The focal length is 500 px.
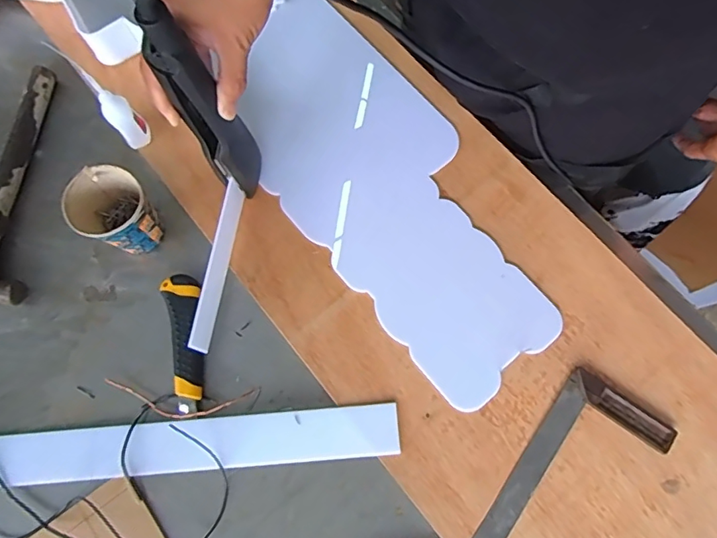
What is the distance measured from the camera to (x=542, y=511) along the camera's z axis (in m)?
0.492

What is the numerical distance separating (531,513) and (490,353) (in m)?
0.157

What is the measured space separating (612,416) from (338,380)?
28.3cm

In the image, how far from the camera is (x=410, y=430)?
1.688 feet

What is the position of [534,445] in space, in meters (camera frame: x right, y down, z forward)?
(0.178, 0.178, 0.509)

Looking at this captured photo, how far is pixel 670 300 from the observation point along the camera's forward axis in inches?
22.36

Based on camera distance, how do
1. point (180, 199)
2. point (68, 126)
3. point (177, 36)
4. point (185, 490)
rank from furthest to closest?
point (68, 126)
point (180, 199)
point (185, 490)
point (177, 36)

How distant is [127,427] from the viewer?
0.523m

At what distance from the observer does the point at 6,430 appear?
533mm

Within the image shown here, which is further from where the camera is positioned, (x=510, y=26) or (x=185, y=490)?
(x=185, y=490)

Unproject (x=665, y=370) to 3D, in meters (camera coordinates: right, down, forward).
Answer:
(0.320, 0.106, 0.526)

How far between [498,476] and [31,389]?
0.502 m

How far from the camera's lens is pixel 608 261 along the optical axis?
55.5 centimetres

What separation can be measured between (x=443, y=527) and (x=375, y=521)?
0.068 metres

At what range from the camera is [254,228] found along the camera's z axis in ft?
1.892

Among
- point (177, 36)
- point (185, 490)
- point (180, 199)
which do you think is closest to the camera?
point (177, 36)

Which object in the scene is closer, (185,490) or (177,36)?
(177,36)

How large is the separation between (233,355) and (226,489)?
0.136 m

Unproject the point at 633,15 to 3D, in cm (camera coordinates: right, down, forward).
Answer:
(14.3, -13.1, 26.2)

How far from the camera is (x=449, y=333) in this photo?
536mm

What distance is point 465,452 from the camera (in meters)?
0.509

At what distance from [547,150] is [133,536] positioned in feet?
1.905

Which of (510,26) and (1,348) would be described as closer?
(510,26)
